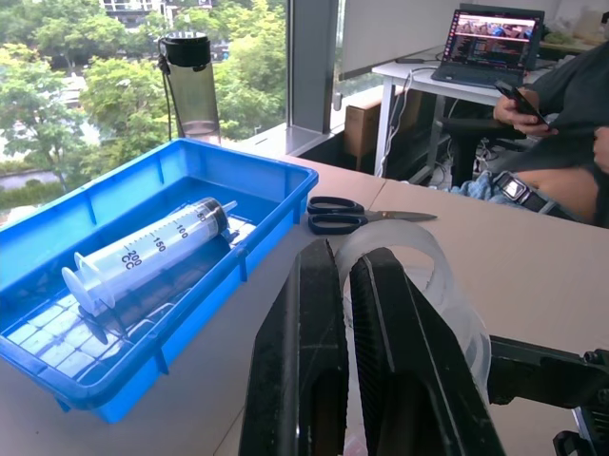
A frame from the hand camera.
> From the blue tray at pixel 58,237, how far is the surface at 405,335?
About 451mm.
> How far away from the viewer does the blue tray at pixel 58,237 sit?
About 409mm.
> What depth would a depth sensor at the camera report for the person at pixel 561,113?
About 915mm.
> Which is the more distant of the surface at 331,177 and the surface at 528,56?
The surface at 528,56.
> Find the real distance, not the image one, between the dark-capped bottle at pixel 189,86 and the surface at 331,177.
About 252mm.
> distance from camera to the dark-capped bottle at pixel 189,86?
About 556mm.
